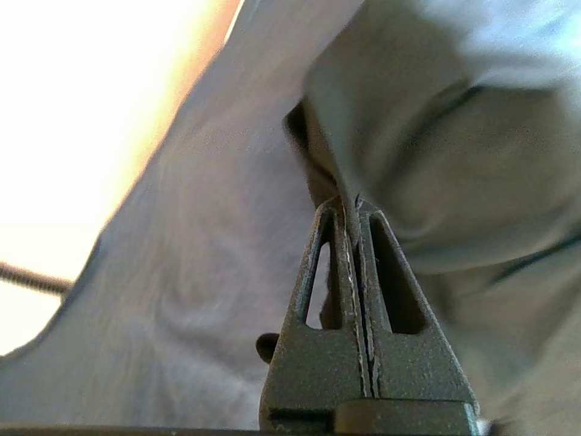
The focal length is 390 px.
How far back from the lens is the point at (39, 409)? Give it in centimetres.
29.2 cm
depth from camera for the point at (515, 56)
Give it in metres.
0.166 m
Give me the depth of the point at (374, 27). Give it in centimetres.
16.4 cm
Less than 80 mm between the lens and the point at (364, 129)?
no
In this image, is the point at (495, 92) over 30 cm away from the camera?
no
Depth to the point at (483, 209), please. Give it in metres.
0.167 m
